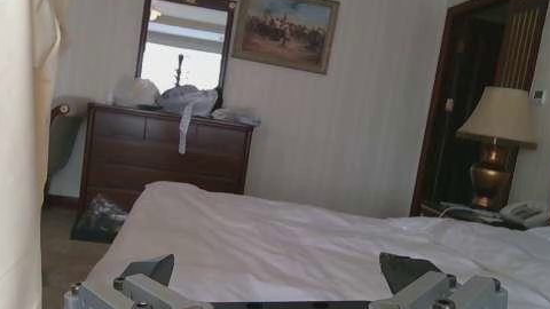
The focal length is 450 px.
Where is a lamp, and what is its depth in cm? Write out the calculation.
Position in the image: (500, 121)
Edges: (471, 178), (526, 92)
Size in pixels = √((526 - 471)² + (178 - 92)²) = 102 px
Real size ≈ 57.0 cm
Depth = focal length × real size / size in pixels = 450 × 57.0 / 102 = 251.5 cm
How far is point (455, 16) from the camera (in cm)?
373.6
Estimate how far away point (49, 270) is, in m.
2.35
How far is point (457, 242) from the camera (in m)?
1.55
